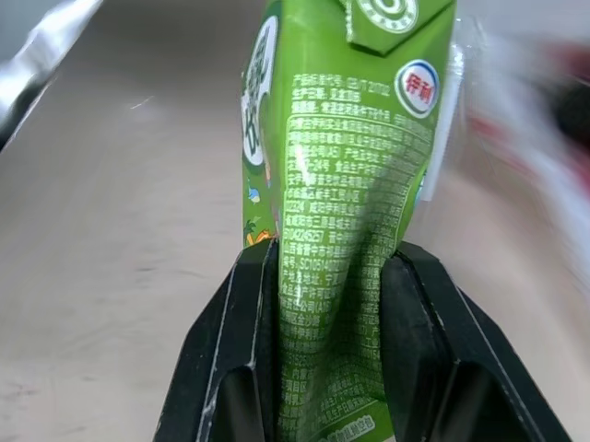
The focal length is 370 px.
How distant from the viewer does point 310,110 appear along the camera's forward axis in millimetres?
68

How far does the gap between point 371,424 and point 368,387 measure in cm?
1.1

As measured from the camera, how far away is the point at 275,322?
7.1 centimetres

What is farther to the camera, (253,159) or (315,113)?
(253,159)

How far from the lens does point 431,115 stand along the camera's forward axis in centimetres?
7.7

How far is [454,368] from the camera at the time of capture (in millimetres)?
58

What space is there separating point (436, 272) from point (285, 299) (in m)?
0.032

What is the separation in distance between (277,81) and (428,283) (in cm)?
5.0

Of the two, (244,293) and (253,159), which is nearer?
(244,293)

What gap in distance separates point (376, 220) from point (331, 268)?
14 mm

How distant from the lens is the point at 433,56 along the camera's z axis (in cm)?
7.5

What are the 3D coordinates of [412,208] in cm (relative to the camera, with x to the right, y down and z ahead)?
(2.7, -0.2, 8.0)

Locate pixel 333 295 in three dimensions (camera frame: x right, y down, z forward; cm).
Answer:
(0.9, 1.5, 7.1)

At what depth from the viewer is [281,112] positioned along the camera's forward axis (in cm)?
7.1

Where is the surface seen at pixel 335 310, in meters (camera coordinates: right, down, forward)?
(0.009, 0.018, 0.073)

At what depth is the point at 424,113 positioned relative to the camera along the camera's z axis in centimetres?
7.5

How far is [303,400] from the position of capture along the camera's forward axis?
0.073 metres

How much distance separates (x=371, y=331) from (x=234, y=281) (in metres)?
0.032

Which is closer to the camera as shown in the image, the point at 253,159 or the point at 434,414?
the point at 434,414

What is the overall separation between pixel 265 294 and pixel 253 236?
52 millimetres

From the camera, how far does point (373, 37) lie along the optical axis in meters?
0.068
